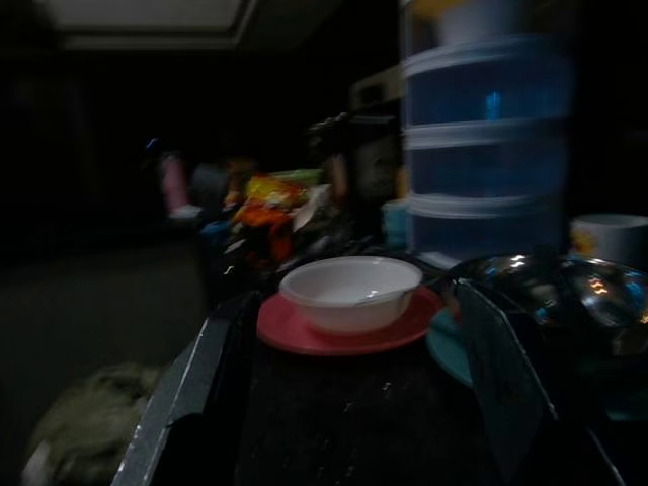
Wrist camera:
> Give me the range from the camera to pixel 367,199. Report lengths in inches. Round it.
37 in
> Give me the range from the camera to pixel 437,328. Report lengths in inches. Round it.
16 in
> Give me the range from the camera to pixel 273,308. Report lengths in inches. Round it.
20 in
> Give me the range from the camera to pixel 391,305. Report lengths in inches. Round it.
16 in
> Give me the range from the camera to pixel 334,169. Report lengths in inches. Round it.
37 in
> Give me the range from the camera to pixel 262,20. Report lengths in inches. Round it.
44 in
